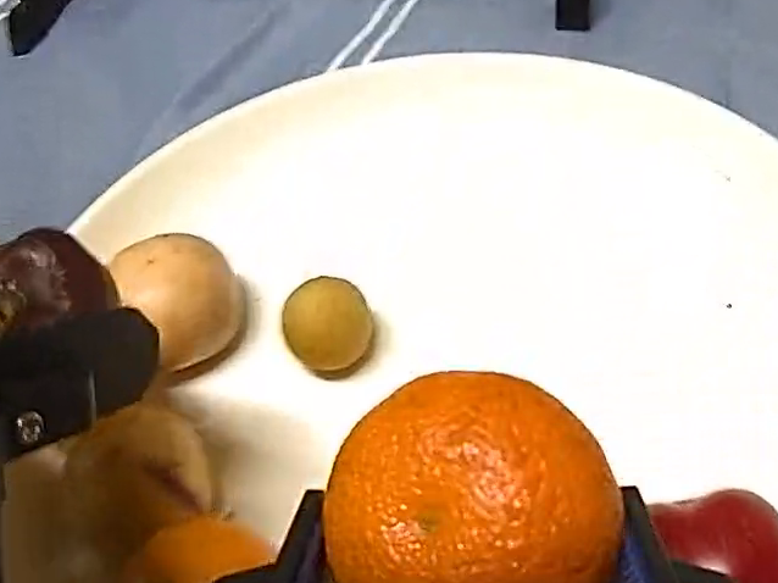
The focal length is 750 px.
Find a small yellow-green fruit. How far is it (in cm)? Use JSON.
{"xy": [327, 321], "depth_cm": 19.4}
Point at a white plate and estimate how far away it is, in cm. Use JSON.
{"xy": [607, 207], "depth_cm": 23.5}
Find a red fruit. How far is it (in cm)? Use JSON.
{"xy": [737, 542], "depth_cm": 12.9}
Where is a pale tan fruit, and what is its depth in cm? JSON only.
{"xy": [183, 299], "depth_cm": 19.4}
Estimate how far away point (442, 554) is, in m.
0.094
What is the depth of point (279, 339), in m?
0.216
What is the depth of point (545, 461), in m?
0.099
